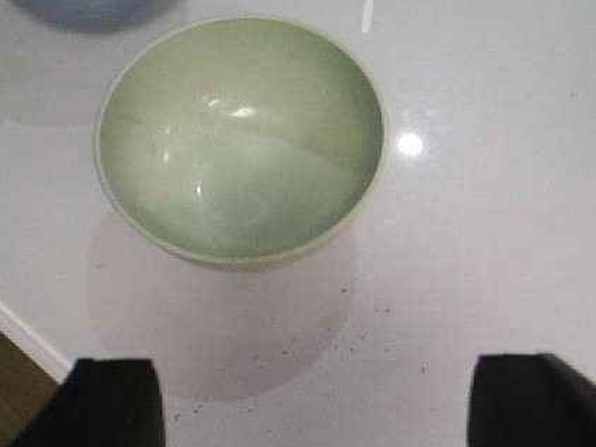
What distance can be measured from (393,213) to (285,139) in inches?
2.72

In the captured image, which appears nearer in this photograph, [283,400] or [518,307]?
[283,400]

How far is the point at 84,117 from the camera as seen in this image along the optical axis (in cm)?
39.3

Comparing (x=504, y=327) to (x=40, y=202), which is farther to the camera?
(x=40, y=202)

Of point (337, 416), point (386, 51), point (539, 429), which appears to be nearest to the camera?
point (539, 429)

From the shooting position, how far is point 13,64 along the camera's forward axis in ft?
1.339

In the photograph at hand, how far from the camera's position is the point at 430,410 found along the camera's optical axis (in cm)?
32.6

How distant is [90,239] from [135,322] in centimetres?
5.2

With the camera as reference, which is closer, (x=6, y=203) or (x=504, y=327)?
(x=504, y=327)

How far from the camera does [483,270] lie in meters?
0.356

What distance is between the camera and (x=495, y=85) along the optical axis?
407 millimetres

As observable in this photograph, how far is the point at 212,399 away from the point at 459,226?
15.4cm

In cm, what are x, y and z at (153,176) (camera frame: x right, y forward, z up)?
(-7.0, 34.0, 2.3)

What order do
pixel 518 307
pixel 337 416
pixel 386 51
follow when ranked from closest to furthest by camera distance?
pixel 337 416 < pixel 518 307 < pixel 386 51

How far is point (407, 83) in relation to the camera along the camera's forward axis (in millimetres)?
407

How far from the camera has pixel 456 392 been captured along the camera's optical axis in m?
0.330

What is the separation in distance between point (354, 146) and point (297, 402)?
4.91 inches

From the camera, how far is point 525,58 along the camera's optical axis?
1.365 feet

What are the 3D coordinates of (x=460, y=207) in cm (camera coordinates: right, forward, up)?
(8.6, 37.1, 0.8)

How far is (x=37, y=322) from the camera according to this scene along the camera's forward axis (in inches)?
13.44

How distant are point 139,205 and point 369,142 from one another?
0.362 ft

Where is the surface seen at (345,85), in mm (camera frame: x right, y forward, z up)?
(23, 340, 67)

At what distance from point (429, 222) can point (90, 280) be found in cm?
17.6
